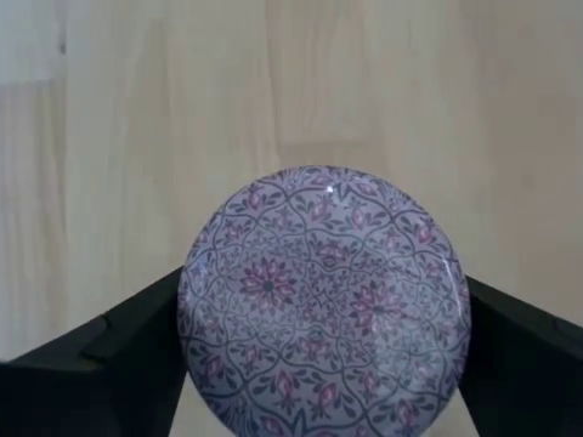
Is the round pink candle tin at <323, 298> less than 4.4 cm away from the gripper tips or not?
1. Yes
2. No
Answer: 1
